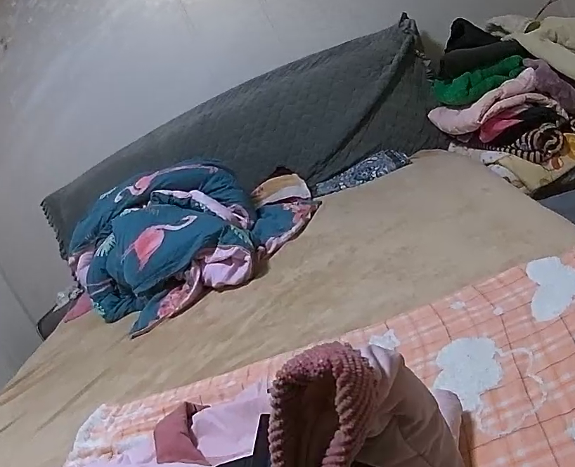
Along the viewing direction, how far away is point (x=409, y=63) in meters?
1.84 m
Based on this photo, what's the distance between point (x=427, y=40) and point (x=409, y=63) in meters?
0.27 m
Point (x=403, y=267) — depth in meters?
0.84 m
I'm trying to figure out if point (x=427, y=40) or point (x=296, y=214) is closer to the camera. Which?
Point (x=296, y=214)
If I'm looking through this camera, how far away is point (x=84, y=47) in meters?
2.15 m
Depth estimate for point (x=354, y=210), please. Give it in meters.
1.39 m
